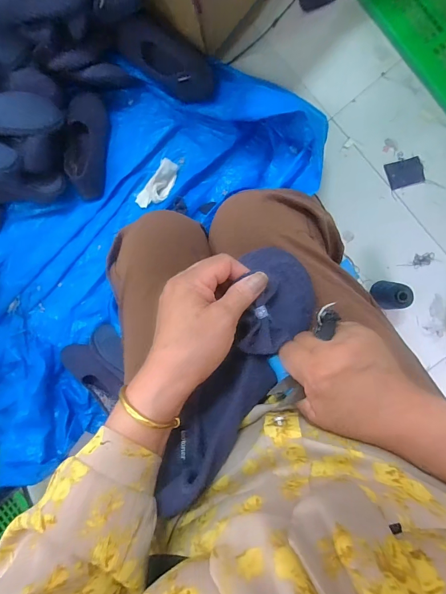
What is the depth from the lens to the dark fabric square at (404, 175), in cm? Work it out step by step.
Edge pixels: (387, 178), (423, 168)
Physical span across the view: about 8.8 cm
Span in the image = sqrt((423 - 387)^2 + (178 - 168)^2) = 37 px
Focal length: about 330 px
Distance from the camera = focal length * physical span / span in the image = 330 * 8.8 / 37 = 78.5 cm
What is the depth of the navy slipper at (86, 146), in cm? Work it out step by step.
Edge pixels: (92, 92), (83, 199)
Physical span across the view: about 26.0 cm
Span in the image = sqrt((92 - 83)^2 + (199 - 92)^2) = 107 px
Distance from the camera = focal length * physical span / span in the image = 330 * 26.0 / 107 = 80.2 cm
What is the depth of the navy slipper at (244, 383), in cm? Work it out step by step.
Edge pixels: (286, 251), (179, 515)
Physical span across the view: about 25.0 cm
Span in the image = sqrt((286 - 179)^2 + (515 - 251)^2) = 285 px
Distance from the camera = focal length * physical span / span in the image = 330 * 25.0 / 285 = 28.9 cm
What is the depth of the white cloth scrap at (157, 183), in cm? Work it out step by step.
Edge pixels: (174, 163), (143, 208)
Physical span across the view: about 13.4 cm
Span in the image = sqrt((174 - 143)^2 + (208 - 163)^2) = 55 px
Distance from the camera = focal length * physical span / span in the image = 330 * 13.4 / 55 = 80.4 cm
